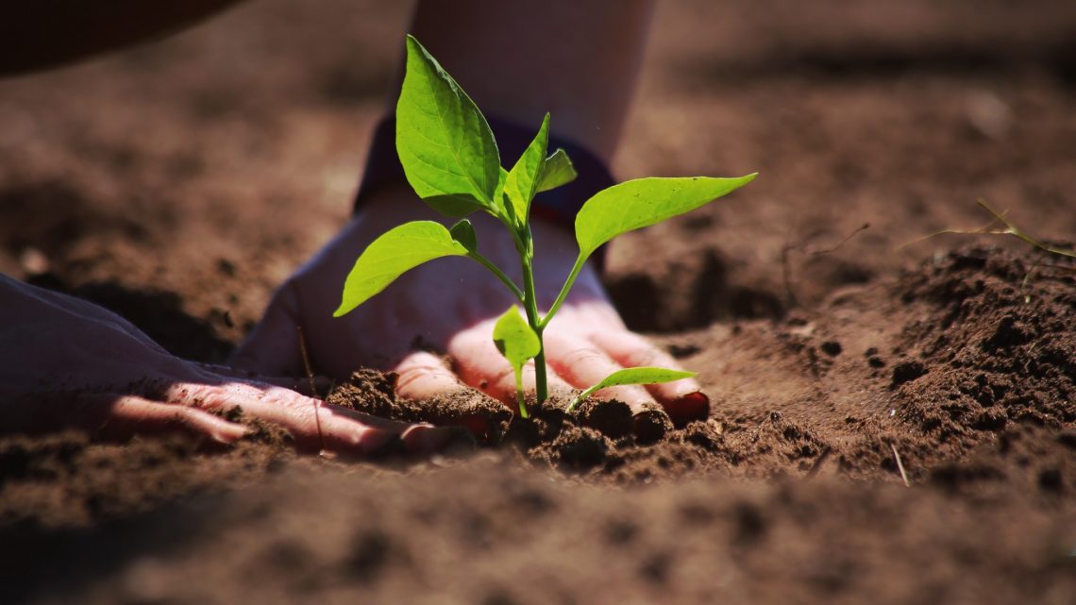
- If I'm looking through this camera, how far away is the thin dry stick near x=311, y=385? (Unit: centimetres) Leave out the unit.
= 37.4
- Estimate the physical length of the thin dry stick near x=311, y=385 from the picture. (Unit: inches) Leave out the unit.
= 1.5
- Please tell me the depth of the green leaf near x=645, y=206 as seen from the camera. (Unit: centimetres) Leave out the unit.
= 34.2
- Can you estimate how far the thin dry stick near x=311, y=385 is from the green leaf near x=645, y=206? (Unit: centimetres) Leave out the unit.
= 10.9
